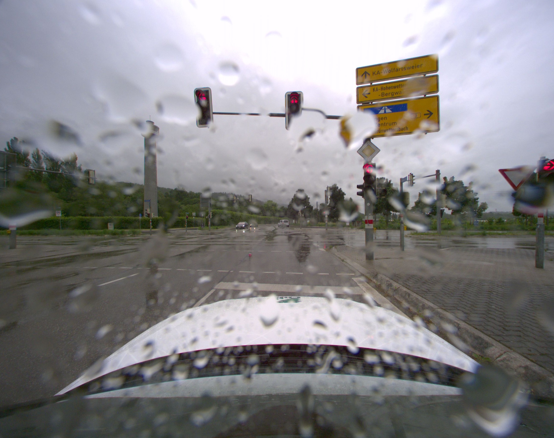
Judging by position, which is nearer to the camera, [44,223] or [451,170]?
[451,170]

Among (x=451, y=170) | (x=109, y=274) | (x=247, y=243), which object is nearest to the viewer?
(x=109, y=274)

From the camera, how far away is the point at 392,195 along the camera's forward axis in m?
36.0

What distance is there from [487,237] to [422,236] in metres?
4.53

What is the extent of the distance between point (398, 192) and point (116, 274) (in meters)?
42.3

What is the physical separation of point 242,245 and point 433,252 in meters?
9.61

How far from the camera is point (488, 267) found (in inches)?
246

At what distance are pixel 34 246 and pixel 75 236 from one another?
14425mm

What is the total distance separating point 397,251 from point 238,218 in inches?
2083

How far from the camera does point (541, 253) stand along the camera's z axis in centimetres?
808

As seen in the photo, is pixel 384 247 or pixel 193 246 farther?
pixel 193 246

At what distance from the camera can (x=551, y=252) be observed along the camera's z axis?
331 inches

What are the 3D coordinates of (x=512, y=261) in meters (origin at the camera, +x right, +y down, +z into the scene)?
(7.80, 1.47, 7.00)

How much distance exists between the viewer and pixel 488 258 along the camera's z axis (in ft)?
24.7

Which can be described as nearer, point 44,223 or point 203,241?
point 203,241

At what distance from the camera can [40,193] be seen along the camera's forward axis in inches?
3044

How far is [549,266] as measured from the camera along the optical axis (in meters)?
6.56

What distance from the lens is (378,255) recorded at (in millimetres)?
7745

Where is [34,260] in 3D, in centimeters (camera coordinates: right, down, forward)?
(-1092, 185, 919)

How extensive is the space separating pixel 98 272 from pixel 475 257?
13.1 m

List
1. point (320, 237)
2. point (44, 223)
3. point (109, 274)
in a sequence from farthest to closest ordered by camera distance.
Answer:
1. point (44, 223)
2. point (320, 237)
3. point (109, 274)

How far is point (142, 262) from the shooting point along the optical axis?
25.2 ft

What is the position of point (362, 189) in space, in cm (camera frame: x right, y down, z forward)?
(317, -107, 807)
